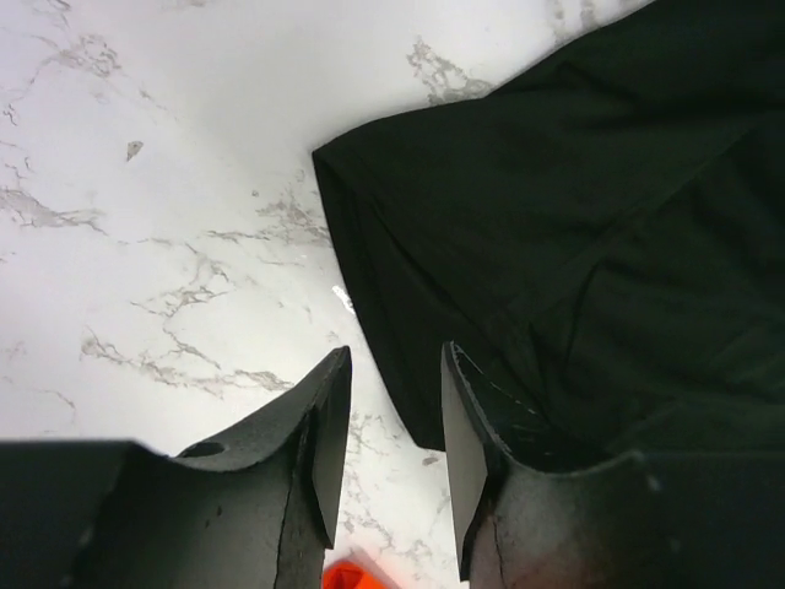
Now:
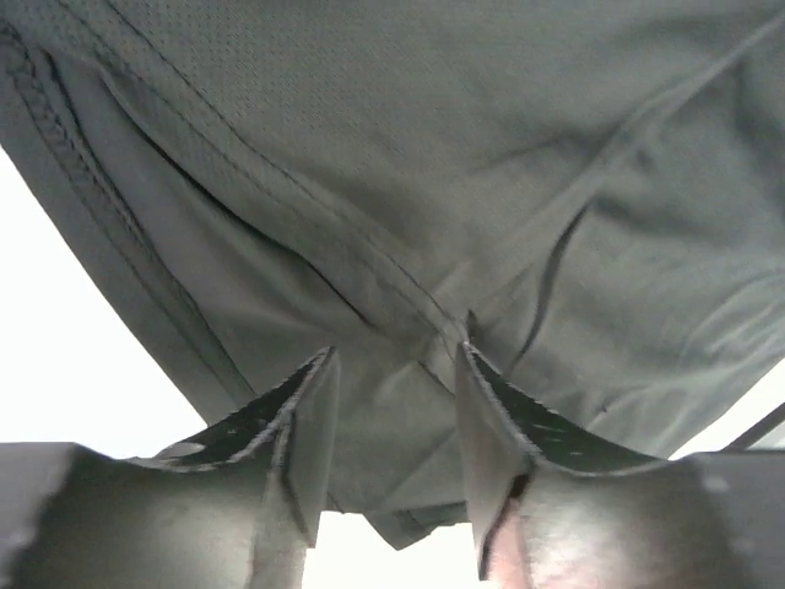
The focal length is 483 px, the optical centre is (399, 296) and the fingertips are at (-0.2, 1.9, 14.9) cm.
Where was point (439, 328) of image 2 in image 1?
[509, 330]
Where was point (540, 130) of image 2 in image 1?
[563, 223]
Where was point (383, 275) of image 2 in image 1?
[478, 296]
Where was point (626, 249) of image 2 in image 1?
[633, 293]
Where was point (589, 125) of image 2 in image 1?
[593, 221]
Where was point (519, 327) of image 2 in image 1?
[562, 338]
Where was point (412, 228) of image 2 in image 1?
[493, 271]
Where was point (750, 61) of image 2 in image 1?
[698, 186]
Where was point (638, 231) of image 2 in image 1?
[640, 282]
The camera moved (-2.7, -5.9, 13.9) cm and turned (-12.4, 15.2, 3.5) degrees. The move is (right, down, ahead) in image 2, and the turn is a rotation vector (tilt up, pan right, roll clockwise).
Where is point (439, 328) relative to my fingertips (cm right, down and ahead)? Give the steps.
In image 1: (509, 330)
Lens distortion: small
Without the rotation = (509, 330) rotated by (12.4, -15.2, -3.5) degrees = (378, 222)
Shift in y = 222 - 328 = -106 px
Pixels from centre = 222 - 296 = -74 px
Depth = (focal length * move down - pixels from centre * move ahead) / shift = (483 * (-5.9) - (-74) * 13.9) / (-106) = (-2849.7 - (-1028.6)) / (-106) = -1821.1 / (-106) = 17.2 cm
Right of the camera = (x - centre x) * depth / focal length = (439 - 399) * 17.2 / 483 = 1.4 cm
Down from the camera = (y - centre y) * depth / focal length = (328 - 296) * 17.2 / 483 = 1.1 cm
From the fingertips = (right, down, depth) - fingertips = (1.4, 1.1, 17.2) - (-0.2, 1.9, 14.9) = (1.6, -0.8, 2.3) cm
Between the fingers? no
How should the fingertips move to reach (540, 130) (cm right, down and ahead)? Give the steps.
In image 1: (563, 223)
Lens distortion: small
Without the rotation = (563, 223) rotated by (12.4, -15.2, -3.5) degrees = (426, 111)
Shift in x = 426 - 540 = -114 px
Pixels from centre = 426 - 399 = 27 px
Depth = (focal length * move right - pixels from centre * move ahead) / shift = (483 * (-2.7) - 27 * 13.9) / (-114) = (-1304.1 - 375.3) / (-114) = -1679.4 / (-114) = 14.7 cm
Right of the camera = (x - centre x) * depth / focal length = (540 - 399) * 14.7 / 483 = 4.3 cm
Down from the camera = (y - centre y) * depth / focal length = (130 - 296) * 14.7 / 483 = -5.1 cm
From the fingertips = (right, down, depth) - fingertips = (4.3, -5.1, 14.7) - (-0.2, 1.9, 14.9) = (4.5, -7.0, -0.2) cm
Between the fingers? no
